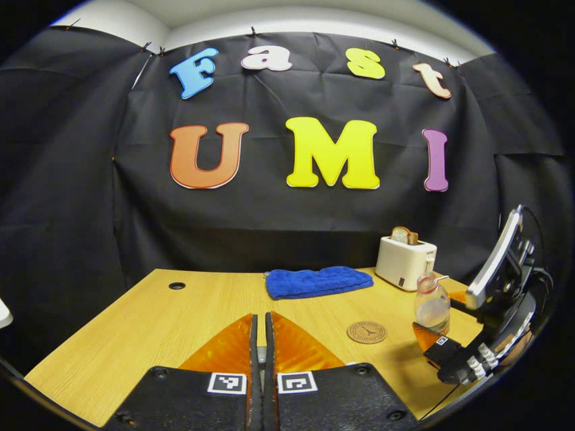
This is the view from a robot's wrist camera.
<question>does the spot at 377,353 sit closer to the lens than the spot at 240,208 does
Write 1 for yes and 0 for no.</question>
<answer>1</answer>
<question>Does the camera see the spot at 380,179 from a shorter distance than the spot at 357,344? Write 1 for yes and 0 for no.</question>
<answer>0</answer>
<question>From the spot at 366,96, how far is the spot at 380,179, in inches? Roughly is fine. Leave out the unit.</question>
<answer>16</answer>
